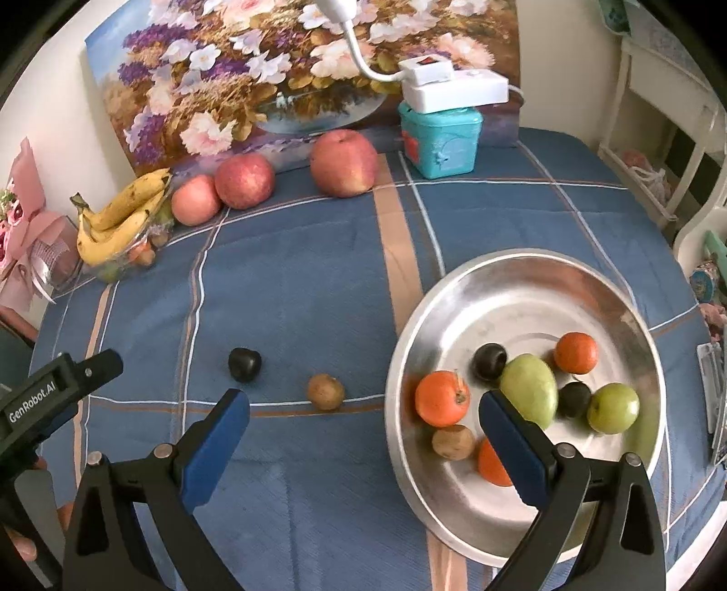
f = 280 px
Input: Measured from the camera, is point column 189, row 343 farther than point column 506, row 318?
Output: Yes.
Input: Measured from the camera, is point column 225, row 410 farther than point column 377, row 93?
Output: No.
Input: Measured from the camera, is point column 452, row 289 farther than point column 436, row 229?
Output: No.
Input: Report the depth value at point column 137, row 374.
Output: That's 22.8 centimeters.
